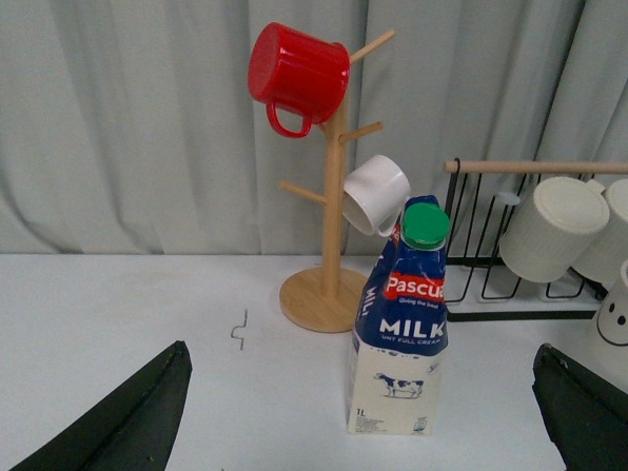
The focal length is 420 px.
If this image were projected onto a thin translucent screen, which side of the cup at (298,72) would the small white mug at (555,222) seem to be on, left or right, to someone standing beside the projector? Right
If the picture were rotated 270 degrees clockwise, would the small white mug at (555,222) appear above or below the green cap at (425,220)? Above
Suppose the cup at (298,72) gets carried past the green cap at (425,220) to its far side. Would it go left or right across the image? Right
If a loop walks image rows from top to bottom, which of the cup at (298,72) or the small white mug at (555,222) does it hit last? The small white mug
